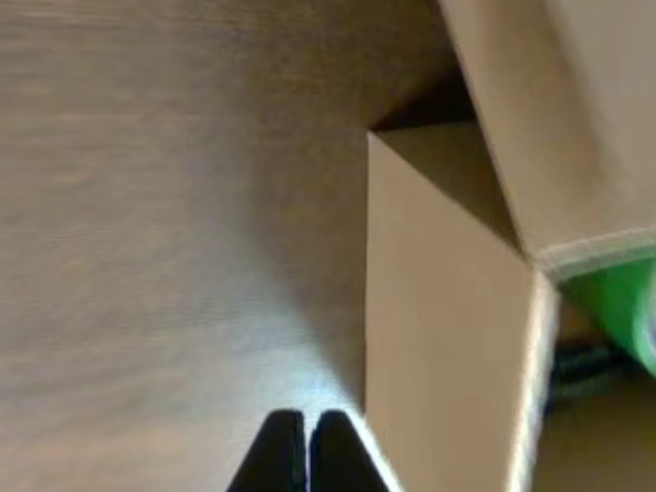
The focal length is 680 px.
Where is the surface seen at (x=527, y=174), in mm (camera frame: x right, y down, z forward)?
(45, -16, 153)

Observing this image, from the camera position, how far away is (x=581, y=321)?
30.2 cm

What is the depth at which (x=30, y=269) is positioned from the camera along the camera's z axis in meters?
0.219

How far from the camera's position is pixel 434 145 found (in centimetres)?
22.2

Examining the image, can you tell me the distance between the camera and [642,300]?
0.771ft

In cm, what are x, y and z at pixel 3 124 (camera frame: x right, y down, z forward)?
(-9.5, -3.6, 19.6)

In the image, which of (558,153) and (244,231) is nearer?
(558,153)

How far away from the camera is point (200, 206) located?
22.7cm

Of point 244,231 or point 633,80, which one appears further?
point 244,231

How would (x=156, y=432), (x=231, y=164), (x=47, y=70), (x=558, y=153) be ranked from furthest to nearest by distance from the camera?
(x=156, y=432) → (x=231, y=164) → (x=47, y=70) → (x=558, y=153)

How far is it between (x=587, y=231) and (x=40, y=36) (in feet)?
0.505

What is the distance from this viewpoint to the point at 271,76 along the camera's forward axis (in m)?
0.215

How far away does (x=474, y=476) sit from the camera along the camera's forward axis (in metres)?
0.196

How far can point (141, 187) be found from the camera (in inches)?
8.58

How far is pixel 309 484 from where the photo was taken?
8.3 cm

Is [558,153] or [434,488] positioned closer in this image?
[558,153]

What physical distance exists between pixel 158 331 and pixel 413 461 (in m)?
0.101

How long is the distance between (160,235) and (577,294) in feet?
0.533

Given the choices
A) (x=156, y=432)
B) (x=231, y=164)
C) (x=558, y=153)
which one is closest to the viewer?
(x=558, y=153)

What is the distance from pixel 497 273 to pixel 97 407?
160mm

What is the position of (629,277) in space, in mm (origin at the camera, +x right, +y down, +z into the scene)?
(104, 11, 236)

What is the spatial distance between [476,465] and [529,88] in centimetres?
10.6

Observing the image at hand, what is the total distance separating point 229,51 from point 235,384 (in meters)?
0.128
